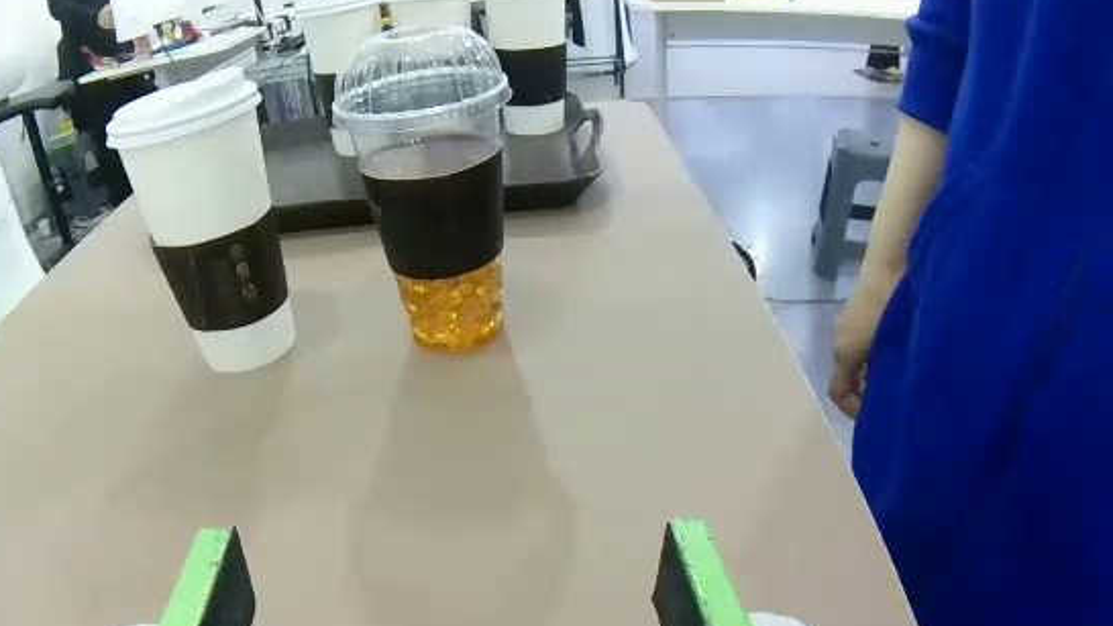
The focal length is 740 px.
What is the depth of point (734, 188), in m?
2.743
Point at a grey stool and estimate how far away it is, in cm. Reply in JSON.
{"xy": [859, 160], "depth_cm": 190.5}
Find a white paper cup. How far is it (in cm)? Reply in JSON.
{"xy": [188, 141], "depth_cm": 34.9}
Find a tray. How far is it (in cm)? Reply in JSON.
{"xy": [314, 182], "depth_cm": 70.3}
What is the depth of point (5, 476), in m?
0.372
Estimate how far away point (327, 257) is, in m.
0.562
